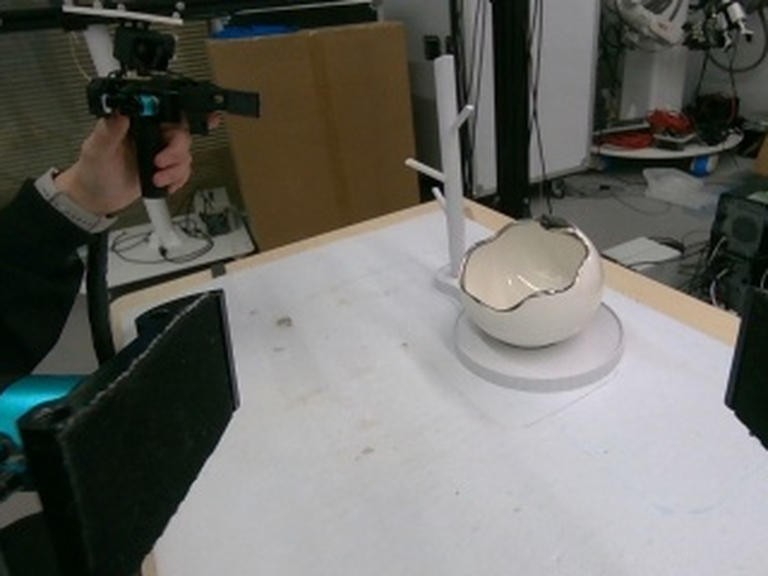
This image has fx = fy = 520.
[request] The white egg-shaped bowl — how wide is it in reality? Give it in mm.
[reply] 130
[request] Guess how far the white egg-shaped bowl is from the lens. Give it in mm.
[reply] 530
